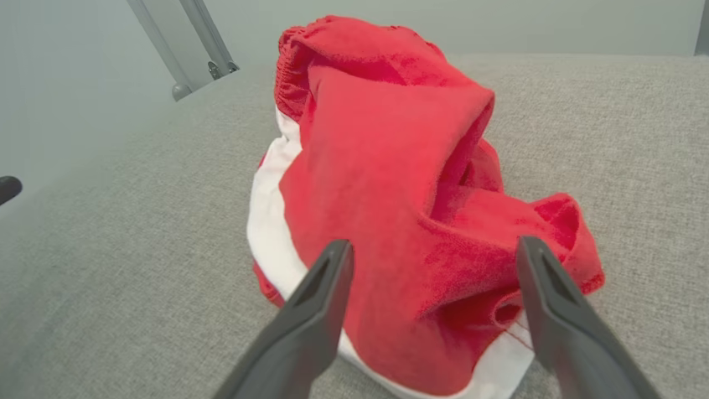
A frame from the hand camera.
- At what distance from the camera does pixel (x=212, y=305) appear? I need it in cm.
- 22.1 cm
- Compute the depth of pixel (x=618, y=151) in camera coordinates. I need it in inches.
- 8.0 in
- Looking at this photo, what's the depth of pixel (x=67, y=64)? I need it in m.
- 0.859 m
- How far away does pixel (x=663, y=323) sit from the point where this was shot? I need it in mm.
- 129 mm
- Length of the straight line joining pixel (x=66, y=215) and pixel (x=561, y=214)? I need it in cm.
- 38.0 cm
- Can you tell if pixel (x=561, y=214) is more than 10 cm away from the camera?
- yes
